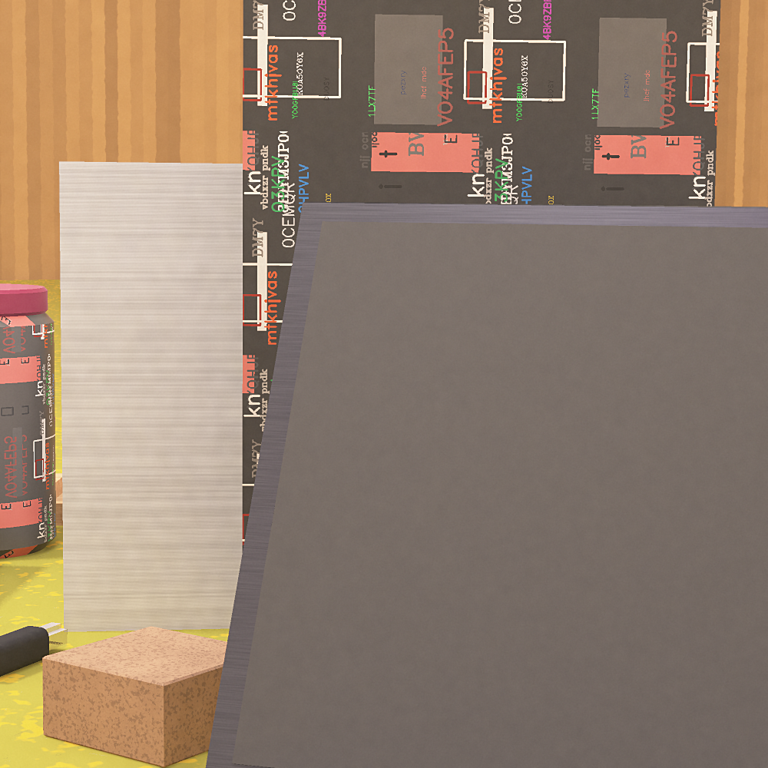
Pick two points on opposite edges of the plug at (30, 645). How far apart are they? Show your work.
True span ≈ 1.6 cm
Edge pixels: (23, 627), (36, 661)
Apparent span = sqrt((36 - 23)^2 + (661 - 627)^2) = 36 px
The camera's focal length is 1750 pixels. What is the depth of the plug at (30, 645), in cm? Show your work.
Distance from the camera = focal length * true span / apparent span = 1750 * 1.6 / 36 = 77.8 cm
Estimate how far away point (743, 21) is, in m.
5.070
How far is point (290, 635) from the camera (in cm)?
58.6
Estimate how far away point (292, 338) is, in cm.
63.1
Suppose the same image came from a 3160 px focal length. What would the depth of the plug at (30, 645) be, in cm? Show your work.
Distance from the camera = focal length * true span / apparent span = 3160 * 1.6 / 36 = 140.4 cm
